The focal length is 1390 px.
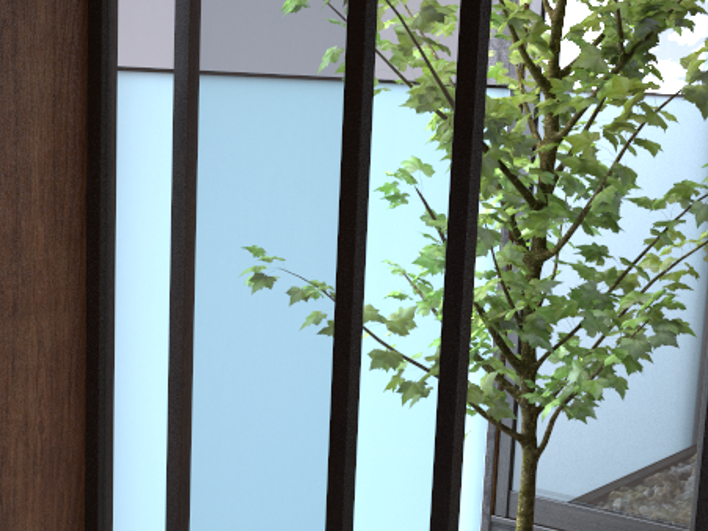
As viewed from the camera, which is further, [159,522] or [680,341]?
[680,341]

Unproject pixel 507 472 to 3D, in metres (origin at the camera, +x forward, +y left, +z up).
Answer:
(5.04, -0.56, -0.75)

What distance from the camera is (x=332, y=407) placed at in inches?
114

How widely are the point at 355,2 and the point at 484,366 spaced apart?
1451 mm

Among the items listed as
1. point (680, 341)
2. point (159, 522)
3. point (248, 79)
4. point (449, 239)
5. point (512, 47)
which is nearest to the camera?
point (449, 239)

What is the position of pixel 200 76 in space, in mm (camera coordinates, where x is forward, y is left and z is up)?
(3049, 335, 409)

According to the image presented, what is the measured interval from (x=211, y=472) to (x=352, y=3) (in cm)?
108

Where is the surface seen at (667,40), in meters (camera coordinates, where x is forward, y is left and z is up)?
(4.63, -1.00, 0.71)

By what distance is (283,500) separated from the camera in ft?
9.85

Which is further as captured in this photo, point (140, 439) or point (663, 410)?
point (663, 410)

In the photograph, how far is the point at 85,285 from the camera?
129 inches

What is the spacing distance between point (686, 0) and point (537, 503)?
1930mm

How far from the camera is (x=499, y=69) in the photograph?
372 cm

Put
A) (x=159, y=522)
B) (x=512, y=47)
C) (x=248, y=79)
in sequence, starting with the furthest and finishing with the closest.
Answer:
(x=512, y=47) → (x=159, y=522) → (x=248, y=79)

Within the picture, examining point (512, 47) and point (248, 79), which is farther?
point (512, 47)

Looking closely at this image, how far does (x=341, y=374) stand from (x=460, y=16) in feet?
2.45

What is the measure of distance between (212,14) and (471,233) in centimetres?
76

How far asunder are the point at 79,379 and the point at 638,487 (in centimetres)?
226

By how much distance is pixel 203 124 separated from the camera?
3.05 m

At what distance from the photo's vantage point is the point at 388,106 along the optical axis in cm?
284

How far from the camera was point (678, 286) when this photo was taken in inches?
156

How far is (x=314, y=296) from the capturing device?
2.91 metres

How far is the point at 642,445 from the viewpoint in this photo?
476 centimetres
